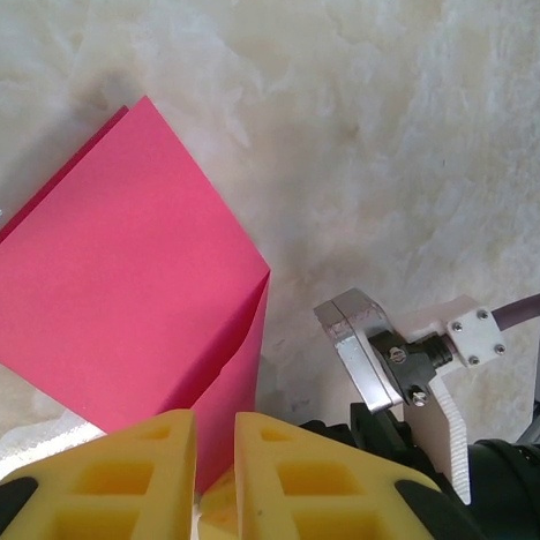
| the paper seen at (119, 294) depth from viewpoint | 16.9 cm. |
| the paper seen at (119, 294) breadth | 10.0 cm. |
